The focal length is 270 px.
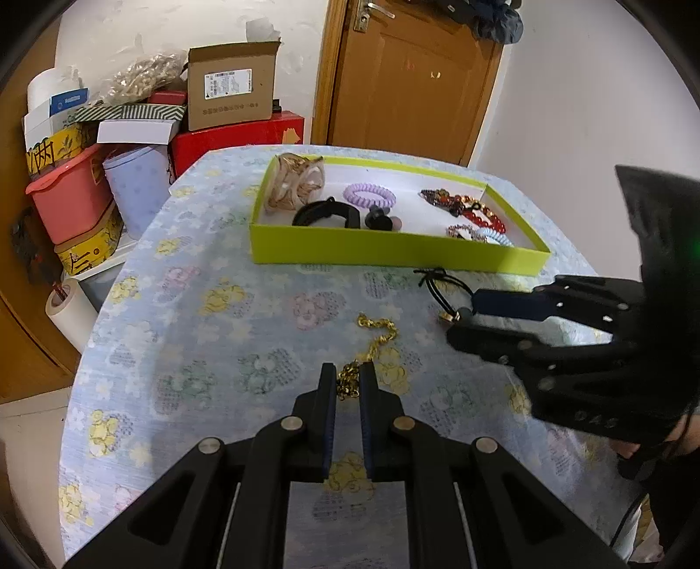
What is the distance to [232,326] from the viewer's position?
5.94 inches

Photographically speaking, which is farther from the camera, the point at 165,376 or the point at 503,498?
the point at 165,376

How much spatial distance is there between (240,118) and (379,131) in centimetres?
58.5

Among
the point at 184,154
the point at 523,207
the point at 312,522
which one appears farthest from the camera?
the point at 184,154

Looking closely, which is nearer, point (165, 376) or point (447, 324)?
point (165, 376)

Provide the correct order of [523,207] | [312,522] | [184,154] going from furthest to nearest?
[184,154], [523,207], [312,522]

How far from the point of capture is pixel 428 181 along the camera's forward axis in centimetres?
30.4

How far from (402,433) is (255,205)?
178mm

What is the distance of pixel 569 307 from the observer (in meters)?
0.125

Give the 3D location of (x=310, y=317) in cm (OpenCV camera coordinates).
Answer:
(-2.2, 1.1, 16.3)

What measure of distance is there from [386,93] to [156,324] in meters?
1.085

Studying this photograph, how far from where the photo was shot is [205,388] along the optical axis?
122mm

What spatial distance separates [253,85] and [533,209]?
29.26 inches

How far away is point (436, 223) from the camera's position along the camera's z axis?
0.263m

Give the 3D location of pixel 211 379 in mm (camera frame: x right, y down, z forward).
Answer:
(-72, 42, 127)

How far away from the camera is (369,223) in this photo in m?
0.219

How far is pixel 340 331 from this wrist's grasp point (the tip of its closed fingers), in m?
0.034

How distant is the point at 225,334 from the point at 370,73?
1.033m

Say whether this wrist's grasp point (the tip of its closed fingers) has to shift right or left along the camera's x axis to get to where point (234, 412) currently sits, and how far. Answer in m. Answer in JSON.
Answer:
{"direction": "left", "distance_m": 0.055}

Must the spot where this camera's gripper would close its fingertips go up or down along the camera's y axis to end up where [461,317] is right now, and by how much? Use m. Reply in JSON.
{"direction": "up", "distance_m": 0.024}

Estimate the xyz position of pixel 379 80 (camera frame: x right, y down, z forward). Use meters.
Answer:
(0.122, -0.821, 0.749)

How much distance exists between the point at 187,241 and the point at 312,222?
11.1 cm

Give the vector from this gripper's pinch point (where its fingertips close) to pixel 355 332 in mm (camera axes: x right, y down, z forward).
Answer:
(5, -16, 30)

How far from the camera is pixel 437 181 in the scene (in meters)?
0.305

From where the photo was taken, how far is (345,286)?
0.185 m

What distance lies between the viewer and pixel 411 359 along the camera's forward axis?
153 mm

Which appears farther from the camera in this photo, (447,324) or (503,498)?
(447,324)
